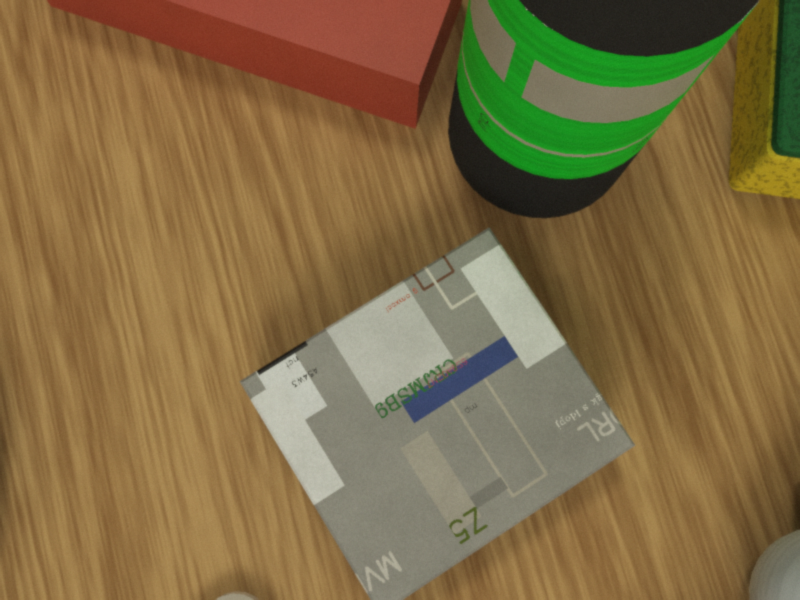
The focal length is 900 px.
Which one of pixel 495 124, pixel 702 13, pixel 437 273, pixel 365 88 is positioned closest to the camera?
pixel 702 13

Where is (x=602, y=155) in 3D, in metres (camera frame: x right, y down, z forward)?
(0.052, -0.037, 0.233)

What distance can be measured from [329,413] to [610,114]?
109mm

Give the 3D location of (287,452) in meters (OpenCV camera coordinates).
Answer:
(-0.031, 0.042, 0.246)

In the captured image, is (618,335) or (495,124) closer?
(495,124)

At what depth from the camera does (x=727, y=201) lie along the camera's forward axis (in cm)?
29.1

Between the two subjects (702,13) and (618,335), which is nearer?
(702,13)

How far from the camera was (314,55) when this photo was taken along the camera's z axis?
266 mm

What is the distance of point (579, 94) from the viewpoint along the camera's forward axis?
19.6 cm

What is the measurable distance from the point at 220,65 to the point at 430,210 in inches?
3.35

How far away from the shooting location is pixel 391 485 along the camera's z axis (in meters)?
0.244

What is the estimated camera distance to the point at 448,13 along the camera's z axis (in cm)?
27.2

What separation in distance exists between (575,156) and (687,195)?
0.076m

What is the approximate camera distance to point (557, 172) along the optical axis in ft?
0.803

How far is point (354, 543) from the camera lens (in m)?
0.242

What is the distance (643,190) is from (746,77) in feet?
0.156

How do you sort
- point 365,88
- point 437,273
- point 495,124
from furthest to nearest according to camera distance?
point 365,88 > point 437,273 > point 495,124

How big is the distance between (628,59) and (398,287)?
0.100m

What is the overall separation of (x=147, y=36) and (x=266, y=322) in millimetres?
104

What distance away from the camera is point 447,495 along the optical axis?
0.244 meters

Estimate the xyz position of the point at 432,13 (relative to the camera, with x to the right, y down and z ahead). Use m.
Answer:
(0.010, -0.084, 0.264)

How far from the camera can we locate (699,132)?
0.295m
